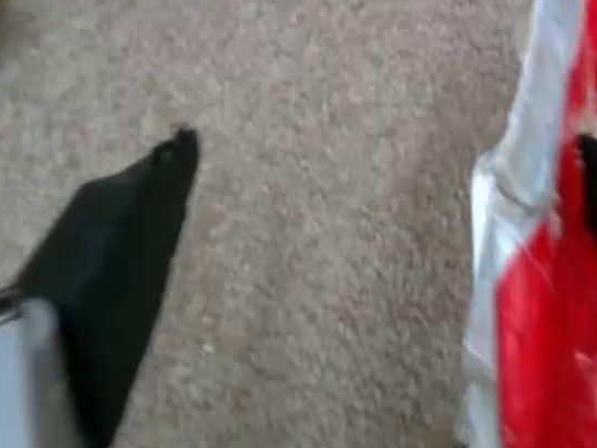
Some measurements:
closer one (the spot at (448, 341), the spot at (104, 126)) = the spot at (448, 341)
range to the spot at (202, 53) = 8 inches
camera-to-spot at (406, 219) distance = 7 inches
